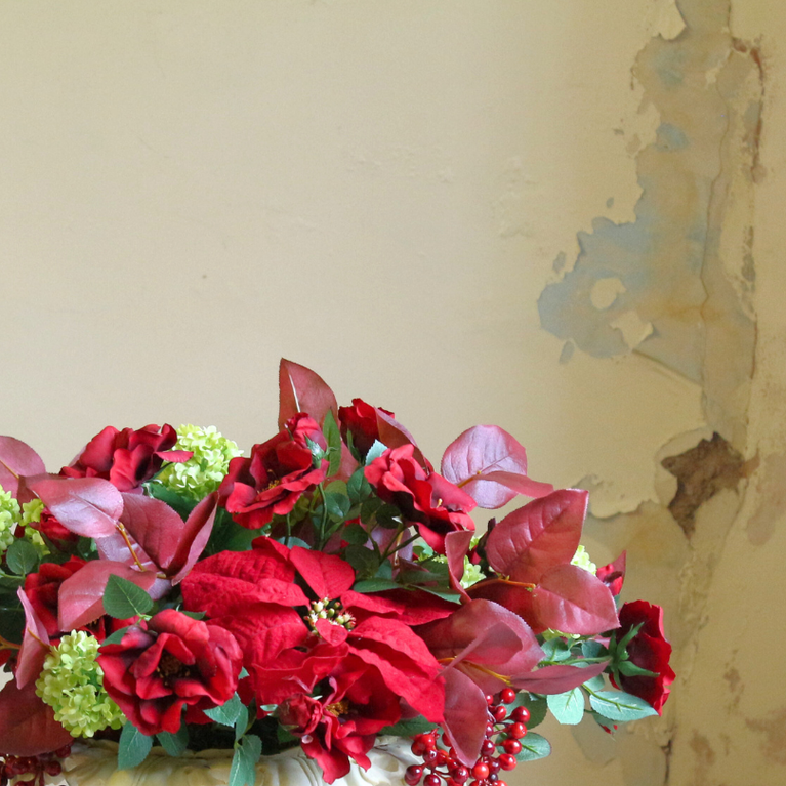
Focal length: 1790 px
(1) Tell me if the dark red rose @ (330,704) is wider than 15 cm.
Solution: no
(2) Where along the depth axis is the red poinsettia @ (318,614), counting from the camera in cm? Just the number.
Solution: 126
